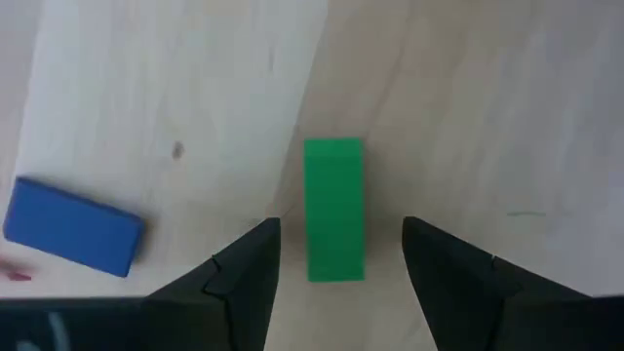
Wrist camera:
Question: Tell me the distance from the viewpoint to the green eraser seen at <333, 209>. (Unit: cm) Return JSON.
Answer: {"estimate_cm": 10.8}

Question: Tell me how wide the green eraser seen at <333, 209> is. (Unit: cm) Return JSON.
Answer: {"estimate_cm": 2.0}

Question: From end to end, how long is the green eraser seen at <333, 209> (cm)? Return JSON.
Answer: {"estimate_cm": 5.0}

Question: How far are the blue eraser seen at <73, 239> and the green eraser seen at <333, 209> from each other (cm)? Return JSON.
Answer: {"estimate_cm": 9.4}

